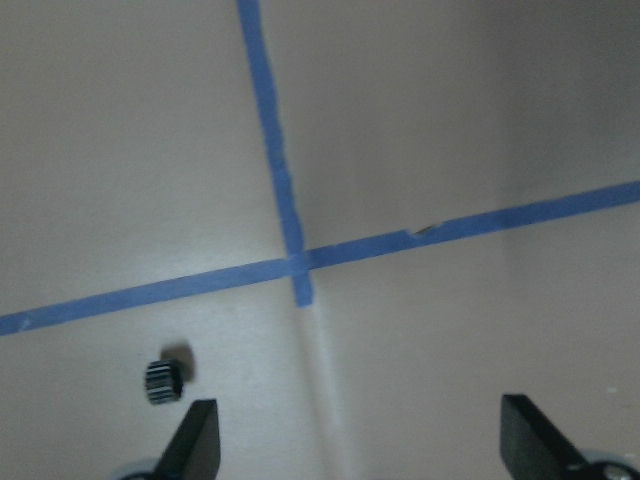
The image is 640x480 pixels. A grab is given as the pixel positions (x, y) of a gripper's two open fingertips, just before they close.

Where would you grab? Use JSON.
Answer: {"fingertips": [[132, 381], [204, 373]]}

